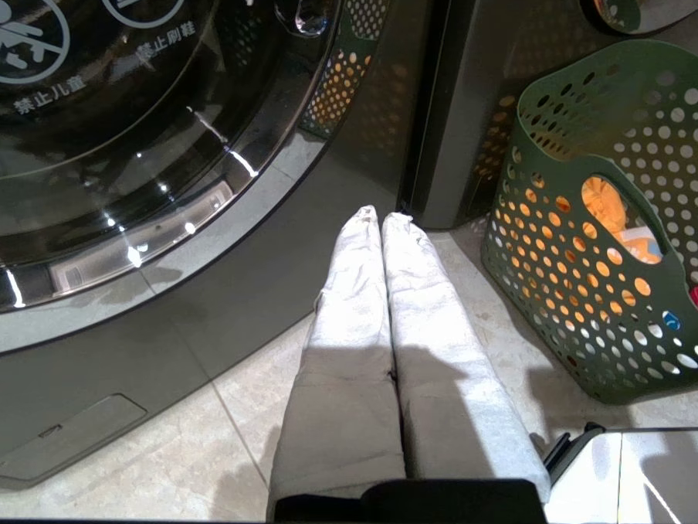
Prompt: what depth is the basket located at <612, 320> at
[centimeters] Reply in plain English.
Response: The z-distance from the camera to the basket located at <612, 320> is 57.4 centimeters.

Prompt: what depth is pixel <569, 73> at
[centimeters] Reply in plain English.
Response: The z-distance from the camera to pixel <569, 73> is 61.5 centimeters.

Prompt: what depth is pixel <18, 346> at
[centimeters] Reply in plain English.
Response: The z-distance from the camera to pixel <18, 346> is 39.8 centimeters.

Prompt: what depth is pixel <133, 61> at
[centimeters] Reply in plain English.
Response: The z-distance from the camera to pixel <133, 61> is 30.7 centimeters.

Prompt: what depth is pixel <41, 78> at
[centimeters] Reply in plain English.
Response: The z-distance from the camera to pixel <41, 78> is 27.8 centimeters.

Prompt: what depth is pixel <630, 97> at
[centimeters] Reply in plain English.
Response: The z-distance from the camera to pixel <630, 97> is 69.4 centimeters.

